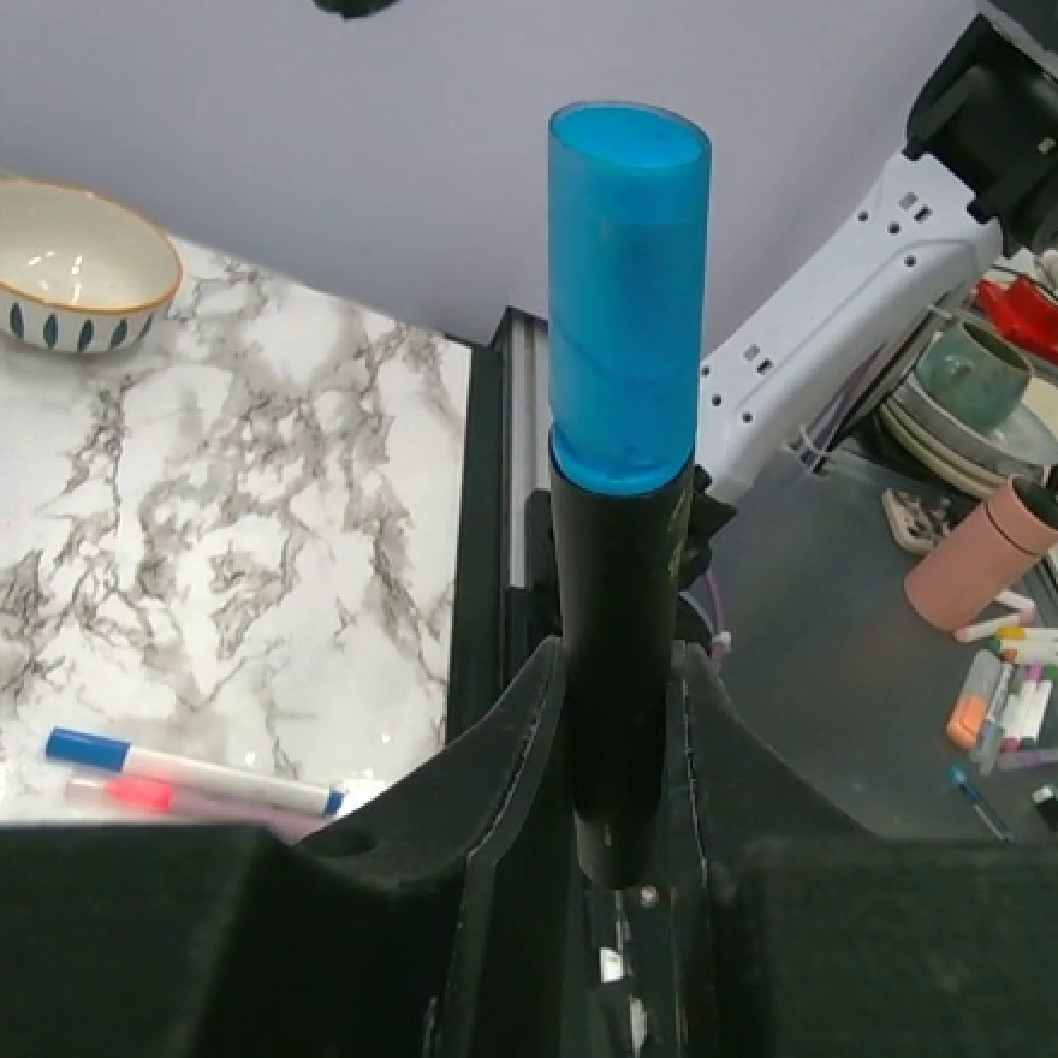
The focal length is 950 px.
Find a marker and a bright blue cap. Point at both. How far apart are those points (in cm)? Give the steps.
Marker: at (68, 746), depth ≈ 38.9 cm
Bright blue cap: at (628, 169), depth ≈ 8.1 cm
Offset in the image plane ≈ 27.2 cm
Depth offset = 38.9 - 8.1 = 30.8 cm
Distance = sqrt(offset in the image plane^2 + depth offset^2) = sqrt(27.2^2 + 30.8^2) = 41.1 cm
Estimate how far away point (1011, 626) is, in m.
0.841
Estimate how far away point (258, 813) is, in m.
0.412
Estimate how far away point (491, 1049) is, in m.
0.070
